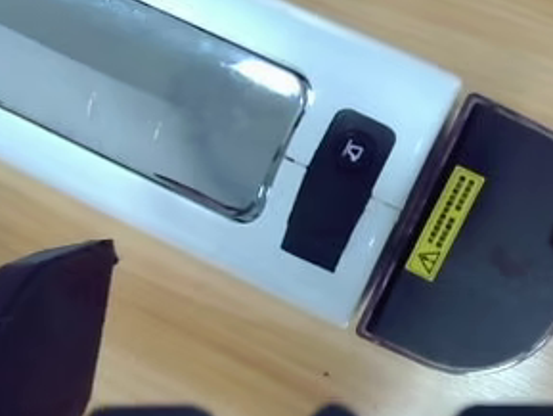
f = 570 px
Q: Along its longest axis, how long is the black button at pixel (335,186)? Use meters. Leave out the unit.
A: 0.048
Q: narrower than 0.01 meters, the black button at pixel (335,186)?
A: no
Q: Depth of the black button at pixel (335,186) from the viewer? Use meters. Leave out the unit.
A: 0.172
